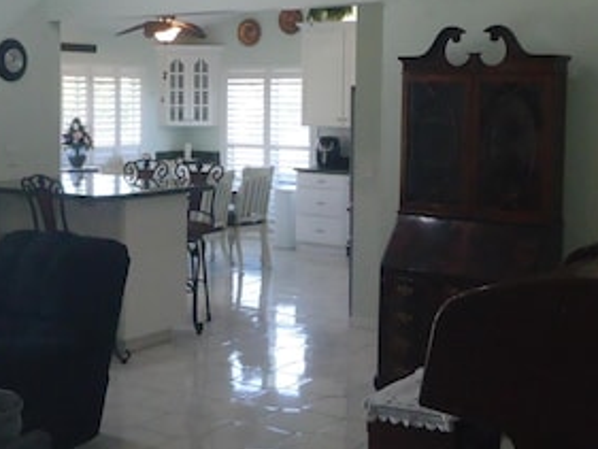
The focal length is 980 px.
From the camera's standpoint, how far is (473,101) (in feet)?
17.4

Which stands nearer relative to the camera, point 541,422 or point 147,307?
point 541,422

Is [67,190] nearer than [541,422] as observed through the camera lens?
No

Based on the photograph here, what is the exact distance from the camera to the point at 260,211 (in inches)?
340

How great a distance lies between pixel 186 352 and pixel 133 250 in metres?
0.70

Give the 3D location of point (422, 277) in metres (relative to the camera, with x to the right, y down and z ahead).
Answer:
(0.64, 0.27, 5.23)

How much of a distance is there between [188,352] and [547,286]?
355 cm

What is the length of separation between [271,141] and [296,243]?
1.49m

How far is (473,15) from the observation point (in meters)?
5.68

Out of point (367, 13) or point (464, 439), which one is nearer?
point (464, 439)

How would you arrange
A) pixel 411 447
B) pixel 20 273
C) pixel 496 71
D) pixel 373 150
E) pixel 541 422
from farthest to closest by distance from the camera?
pixel 373 150 > pixel 496 71 > pixel 20 273 > pixel 411 447 > pixel 541 422

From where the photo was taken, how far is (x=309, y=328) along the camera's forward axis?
662 cm

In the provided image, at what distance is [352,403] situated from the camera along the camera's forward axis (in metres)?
5.05

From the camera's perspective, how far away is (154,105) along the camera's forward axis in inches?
443

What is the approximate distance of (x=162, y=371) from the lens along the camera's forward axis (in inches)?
219

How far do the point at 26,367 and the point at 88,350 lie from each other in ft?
1.10

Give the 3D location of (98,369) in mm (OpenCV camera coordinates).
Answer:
(-859, 619, 4177)

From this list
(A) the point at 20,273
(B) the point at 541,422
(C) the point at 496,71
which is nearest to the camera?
(B) the point at 541,422

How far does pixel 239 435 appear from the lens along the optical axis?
4564 mm

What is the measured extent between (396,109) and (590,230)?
1326mm

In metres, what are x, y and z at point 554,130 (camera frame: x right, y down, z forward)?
(1.31, -0.49, 5.15)

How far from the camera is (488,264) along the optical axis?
5157 mm

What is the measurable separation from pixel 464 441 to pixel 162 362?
2.49m
